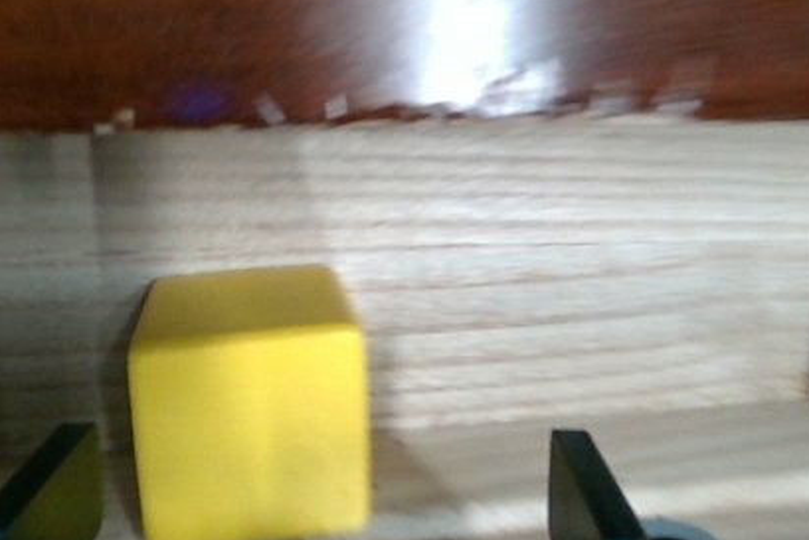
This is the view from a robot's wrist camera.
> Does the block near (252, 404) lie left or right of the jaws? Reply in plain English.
The block near (252, 404) is positioned to the gripper's left.
